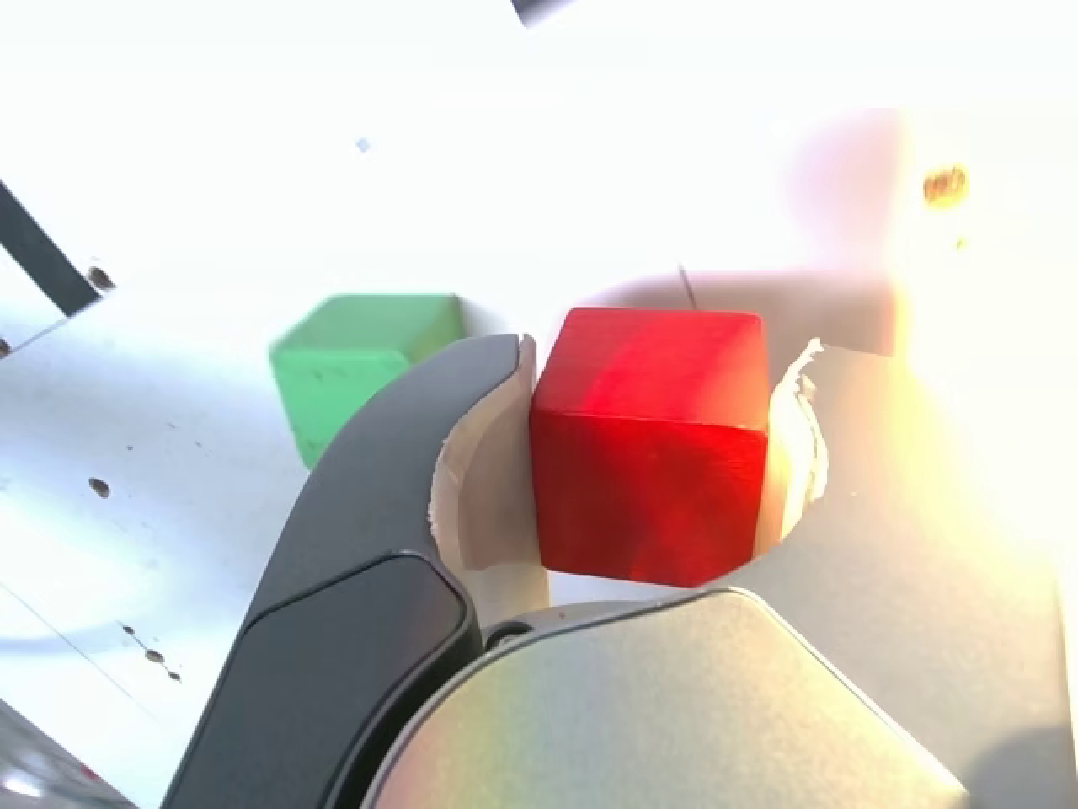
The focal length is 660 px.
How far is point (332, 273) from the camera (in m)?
0.199
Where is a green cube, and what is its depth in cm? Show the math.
Position in the image: (357, 341)
Edges: (286, 412), (419, 295)
Apparent size = √((419 - 286)² + (412 - 295)²) = 177 px
Real size ≈ 5.0 cm
Depth = focal length · real size / apparent size = 660 · 5.0 / 177 = 18.6 cm
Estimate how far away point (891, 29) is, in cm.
14.0
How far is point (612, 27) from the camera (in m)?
0.150
